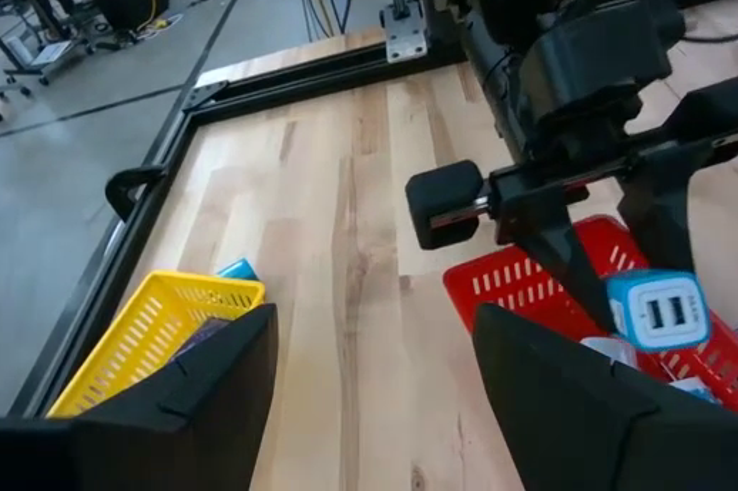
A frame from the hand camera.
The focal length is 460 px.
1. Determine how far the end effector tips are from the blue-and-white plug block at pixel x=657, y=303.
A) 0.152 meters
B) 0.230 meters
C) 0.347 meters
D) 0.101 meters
A)
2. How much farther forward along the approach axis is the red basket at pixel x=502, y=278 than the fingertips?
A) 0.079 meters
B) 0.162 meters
B)
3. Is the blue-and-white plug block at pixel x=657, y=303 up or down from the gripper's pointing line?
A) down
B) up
A)
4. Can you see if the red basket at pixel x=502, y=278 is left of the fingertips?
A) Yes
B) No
B)
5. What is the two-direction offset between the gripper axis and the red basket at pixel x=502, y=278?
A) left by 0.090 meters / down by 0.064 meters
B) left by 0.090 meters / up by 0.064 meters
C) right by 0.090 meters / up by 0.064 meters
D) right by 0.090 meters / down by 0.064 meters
D)
